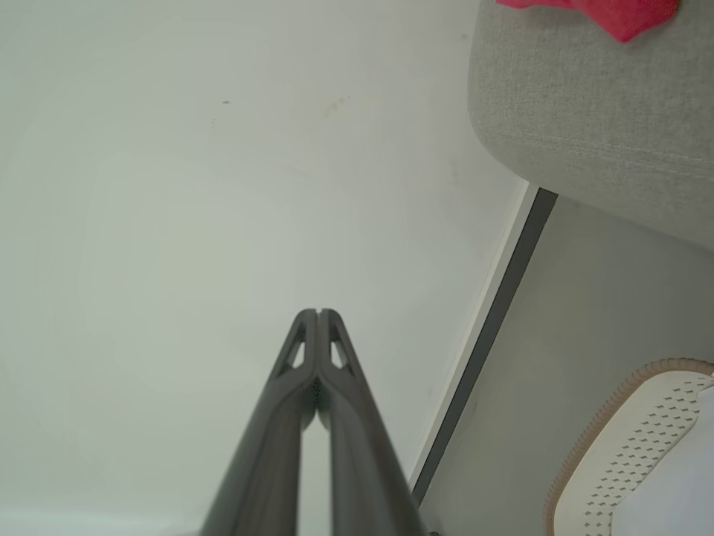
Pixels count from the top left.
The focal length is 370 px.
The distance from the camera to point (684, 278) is forty-nine centimetres.
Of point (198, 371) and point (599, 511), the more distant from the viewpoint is point (198, 371).
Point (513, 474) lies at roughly seventy-two centimetres from the camera.
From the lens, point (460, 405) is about eighty-six centimetres away.
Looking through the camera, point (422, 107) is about sixty-one centimetres away.
